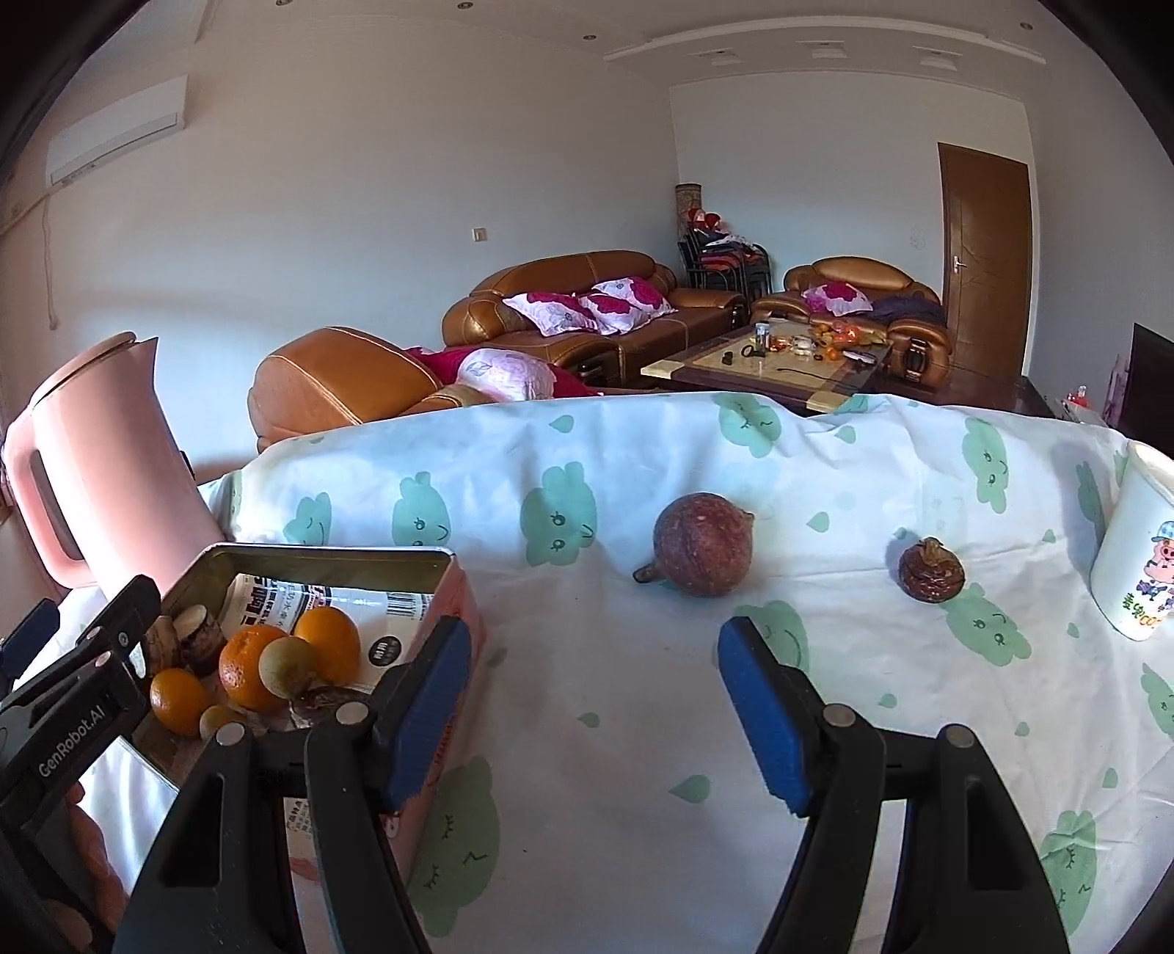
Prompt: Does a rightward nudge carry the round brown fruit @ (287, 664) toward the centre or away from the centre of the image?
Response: Toward the centre.

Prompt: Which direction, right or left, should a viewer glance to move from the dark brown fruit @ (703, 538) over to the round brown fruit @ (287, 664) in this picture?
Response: Left.

